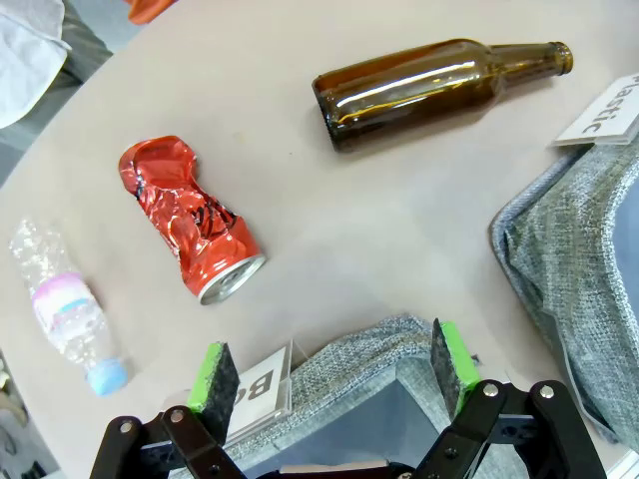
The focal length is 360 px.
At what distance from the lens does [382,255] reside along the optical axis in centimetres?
23.9

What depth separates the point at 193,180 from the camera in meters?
0.243

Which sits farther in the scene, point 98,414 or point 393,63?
point 98,414

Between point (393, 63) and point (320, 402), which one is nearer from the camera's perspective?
point (320, 402)

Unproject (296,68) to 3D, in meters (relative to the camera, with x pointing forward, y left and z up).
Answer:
(0.260, 0.019, 0.138)

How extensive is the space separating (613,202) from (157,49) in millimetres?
367

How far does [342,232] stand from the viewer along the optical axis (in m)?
0.244

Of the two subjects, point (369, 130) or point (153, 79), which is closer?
point (369, 130)

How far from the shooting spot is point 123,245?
269mm

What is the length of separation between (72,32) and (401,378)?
2.261ft

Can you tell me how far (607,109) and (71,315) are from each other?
17.22 inches

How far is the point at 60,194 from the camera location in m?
0.287

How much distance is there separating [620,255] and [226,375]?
0.167 metres

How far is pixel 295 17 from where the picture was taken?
0.873ft

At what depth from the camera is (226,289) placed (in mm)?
251

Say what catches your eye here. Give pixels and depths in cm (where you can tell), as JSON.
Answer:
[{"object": "crushed red can", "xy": [190, 222], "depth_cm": 21.7}, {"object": "clear plastic bottle", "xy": [65, 308]}]

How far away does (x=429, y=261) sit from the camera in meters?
0.234

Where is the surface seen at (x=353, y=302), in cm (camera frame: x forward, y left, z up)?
(23.9, -2.3, -3.9)
